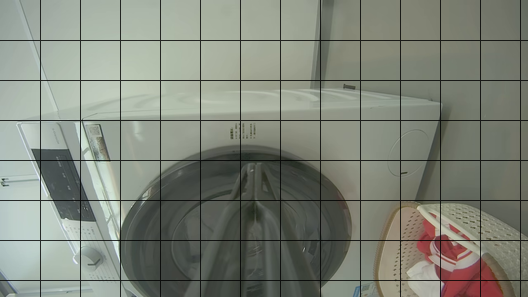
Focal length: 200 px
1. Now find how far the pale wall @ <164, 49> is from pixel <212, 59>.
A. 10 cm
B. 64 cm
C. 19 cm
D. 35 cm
C.
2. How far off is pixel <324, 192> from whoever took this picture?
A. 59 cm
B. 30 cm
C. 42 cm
C.
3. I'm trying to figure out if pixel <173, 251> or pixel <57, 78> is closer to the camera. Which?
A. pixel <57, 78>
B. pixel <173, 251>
B.
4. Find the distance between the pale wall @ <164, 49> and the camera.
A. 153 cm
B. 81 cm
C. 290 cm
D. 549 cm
B.
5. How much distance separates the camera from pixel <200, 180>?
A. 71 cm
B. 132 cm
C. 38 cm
C.
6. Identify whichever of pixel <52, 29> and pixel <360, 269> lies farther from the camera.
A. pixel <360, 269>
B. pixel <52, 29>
B.
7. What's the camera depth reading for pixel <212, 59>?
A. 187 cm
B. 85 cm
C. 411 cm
B.
